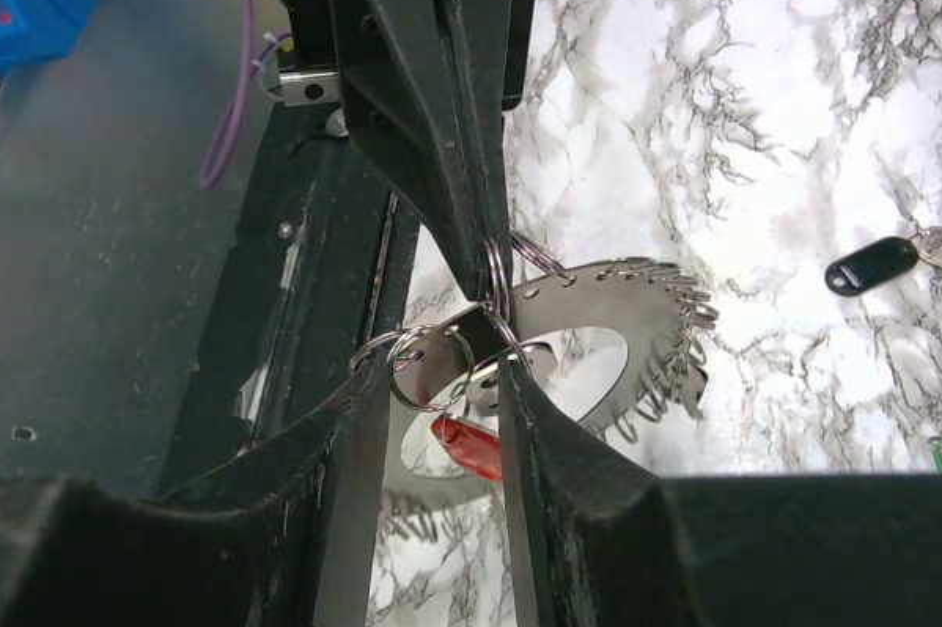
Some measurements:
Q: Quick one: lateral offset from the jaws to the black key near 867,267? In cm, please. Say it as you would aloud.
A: Right: twenty-three centimetres.
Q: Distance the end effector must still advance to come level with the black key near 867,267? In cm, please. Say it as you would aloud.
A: Fourteen centimetres.
